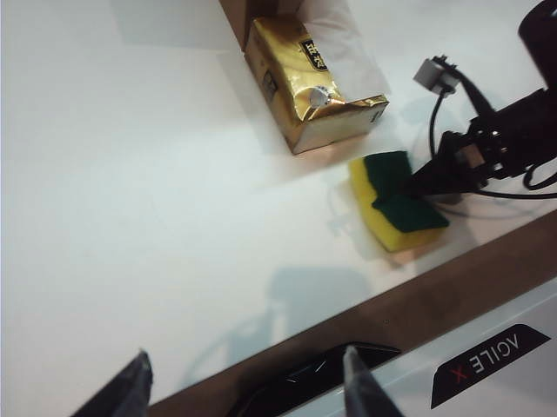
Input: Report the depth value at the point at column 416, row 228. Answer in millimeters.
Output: 381 millimeters, roughly.
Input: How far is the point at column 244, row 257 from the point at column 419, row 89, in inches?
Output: They're about 12.0 inches apart.
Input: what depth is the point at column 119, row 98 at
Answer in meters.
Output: 0.405 meters.
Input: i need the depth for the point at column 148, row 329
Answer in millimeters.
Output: It's roughly 327 millimeters from the lens.
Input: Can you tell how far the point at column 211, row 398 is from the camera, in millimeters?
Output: Depth: 318 millimeters.
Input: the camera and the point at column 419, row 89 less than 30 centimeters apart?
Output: No
